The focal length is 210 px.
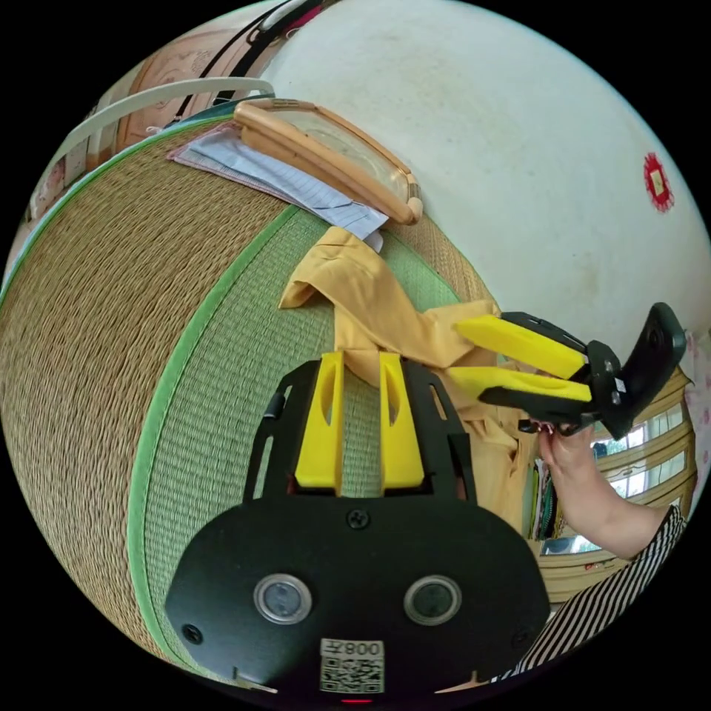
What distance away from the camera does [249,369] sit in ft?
0.661

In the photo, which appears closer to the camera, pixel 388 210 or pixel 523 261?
pixel 388 210

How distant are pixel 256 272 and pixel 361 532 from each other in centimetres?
28.4

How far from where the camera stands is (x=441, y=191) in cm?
63.7

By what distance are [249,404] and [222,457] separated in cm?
6.0

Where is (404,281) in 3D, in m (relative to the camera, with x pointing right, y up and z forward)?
(0.101, 0.180, 0.441)

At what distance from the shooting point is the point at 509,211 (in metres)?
0.603

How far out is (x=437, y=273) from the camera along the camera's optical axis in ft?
1.911

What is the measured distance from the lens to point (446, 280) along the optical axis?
2.031ft

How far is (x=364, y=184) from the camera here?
12.59 inches

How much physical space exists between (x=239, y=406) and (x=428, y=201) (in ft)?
3.164

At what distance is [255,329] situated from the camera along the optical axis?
0.218 metres

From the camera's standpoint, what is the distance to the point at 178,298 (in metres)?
0.170

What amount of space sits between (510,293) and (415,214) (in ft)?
3.076

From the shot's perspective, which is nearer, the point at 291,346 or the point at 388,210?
the point at 291,346

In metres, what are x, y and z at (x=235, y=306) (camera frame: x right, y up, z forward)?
(-0.142, 0.063, 0.210)

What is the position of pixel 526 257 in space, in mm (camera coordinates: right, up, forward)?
(817, 515, 750)

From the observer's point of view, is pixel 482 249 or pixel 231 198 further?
pixel 482 249

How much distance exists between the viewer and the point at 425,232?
65.1cm

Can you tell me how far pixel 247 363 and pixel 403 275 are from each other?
0.384m

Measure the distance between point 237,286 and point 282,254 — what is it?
0.091 meters

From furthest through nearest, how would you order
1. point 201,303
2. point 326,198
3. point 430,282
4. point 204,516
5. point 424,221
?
1. point 424,221
2. point 430,282
3. point 326,198
4. point 201,303
5. point 204,516

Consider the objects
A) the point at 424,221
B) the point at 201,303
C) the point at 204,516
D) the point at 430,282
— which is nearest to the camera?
the point at 204,516
